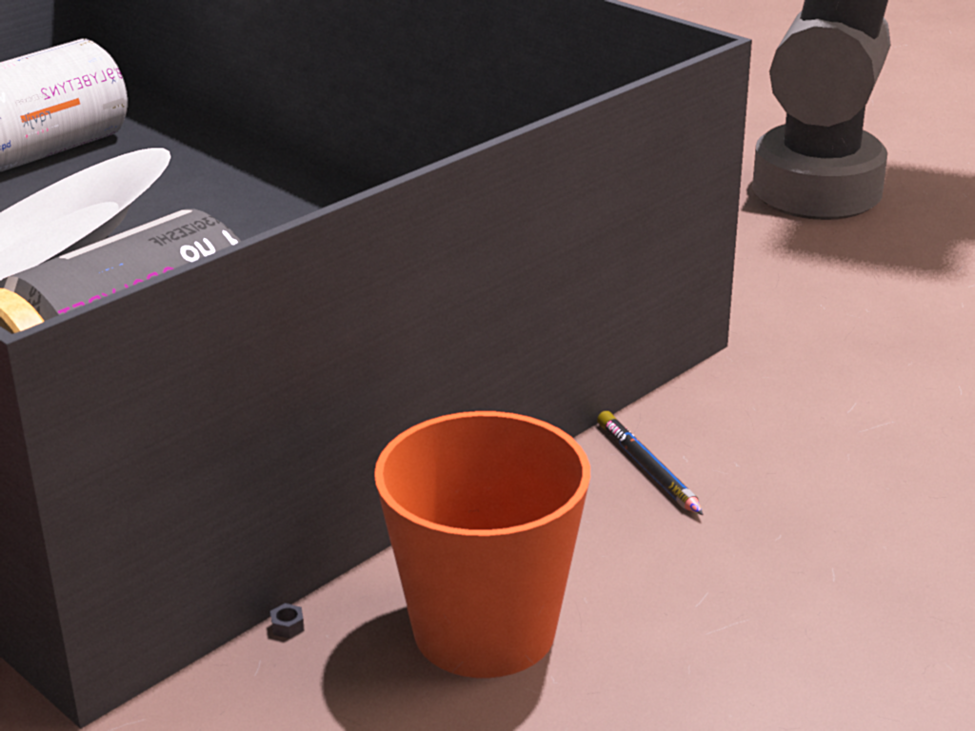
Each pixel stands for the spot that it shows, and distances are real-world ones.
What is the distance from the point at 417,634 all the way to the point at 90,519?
5.56 inches

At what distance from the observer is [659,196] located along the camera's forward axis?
752 millimetres

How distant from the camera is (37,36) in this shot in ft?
3.809

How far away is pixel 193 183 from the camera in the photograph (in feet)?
3.363

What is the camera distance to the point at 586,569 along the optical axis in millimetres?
687

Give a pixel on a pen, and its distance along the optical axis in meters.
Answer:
(649,463), 0.743 meters

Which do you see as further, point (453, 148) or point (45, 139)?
point (45, 139)

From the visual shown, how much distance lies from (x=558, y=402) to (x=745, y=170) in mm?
348

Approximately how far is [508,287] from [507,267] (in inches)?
0.41

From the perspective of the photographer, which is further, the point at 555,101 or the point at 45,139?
the point at 45,139

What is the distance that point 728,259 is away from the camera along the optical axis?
81.7 cm

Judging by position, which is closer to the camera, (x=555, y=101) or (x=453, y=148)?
(x=555, y=101)

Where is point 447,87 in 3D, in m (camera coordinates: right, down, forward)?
(-0.023, -0.162, 0.924)

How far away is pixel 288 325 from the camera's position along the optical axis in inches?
23.92

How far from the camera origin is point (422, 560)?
0.596m

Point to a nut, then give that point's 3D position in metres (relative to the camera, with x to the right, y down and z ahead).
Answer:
[287,615], at (-0.083, 0.103, 0.658)

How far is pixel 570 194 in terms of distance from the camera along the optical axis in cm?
70.3

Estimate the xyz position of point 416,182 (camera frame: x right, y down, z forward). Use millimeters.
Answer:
(-28, -72, 630)

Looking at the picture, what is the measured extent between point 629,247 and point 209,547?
9.90 inches
